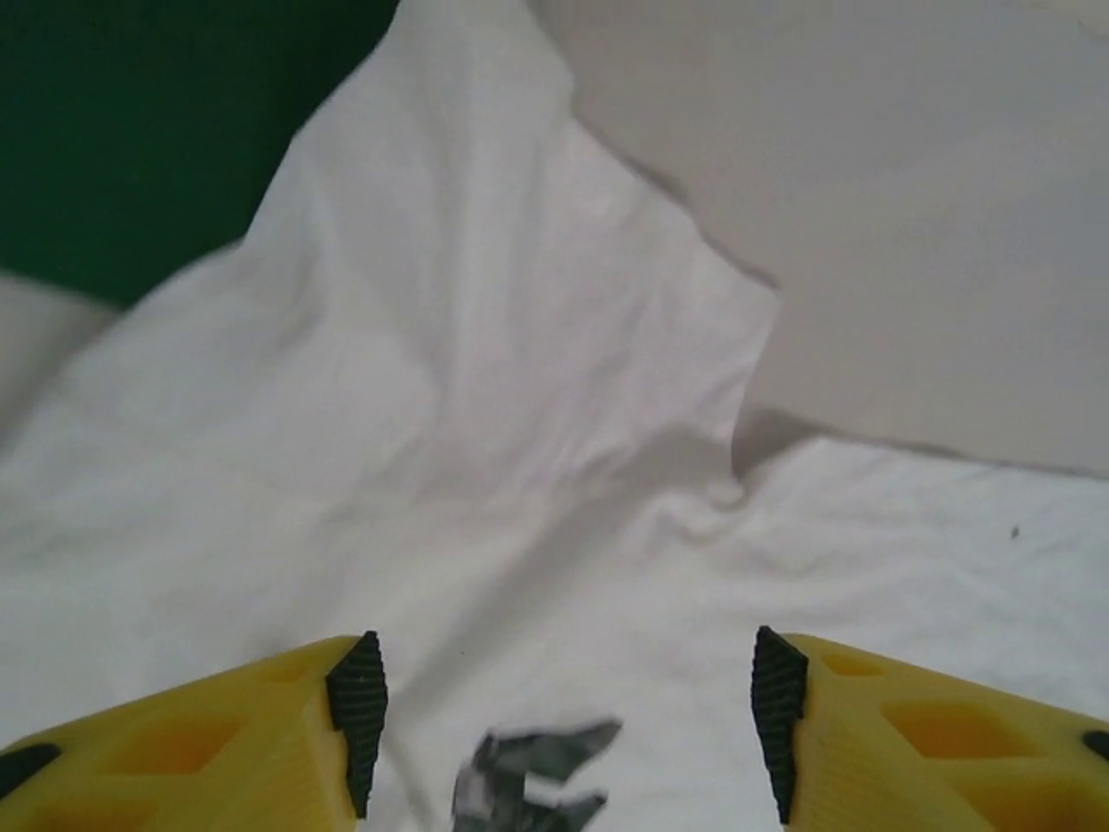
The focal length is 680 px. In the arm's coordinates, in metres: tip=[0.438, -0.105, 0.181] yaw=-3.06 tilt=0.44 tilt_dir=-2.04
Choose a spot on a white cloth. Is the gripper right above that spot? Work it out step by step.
White cloth: at (428, 416)
Spot straight below the gripper: (459, 480)
Error right in the image ≈ -0.010 m
Error up in the image ≈ 0.024 m
Image right, in the arm's axes = (cos(yaw), sin(yaw)) = (cos(-3.06), sin(-3.06)) = (-0.997, -0.082)
Image up, in the arm's axes = (-sin(yaw), cos(yaw)) = (0.082, -0.997)
Move = error right × image right + error up × image up = -0.010 × (-0.997, -0.082) + 0.024 × (0.082, -0.997) = (0.012, -0.023) m
New position = tip + move = (0.438, -0.105) + (0.012, -0.023) = (0.450, -0.128) m
Distance to move = √(0.012² + (-0.023)²) = 0.026 m
Lined up (within 0.02 m)? 0.026 ≥ 0.02, so no
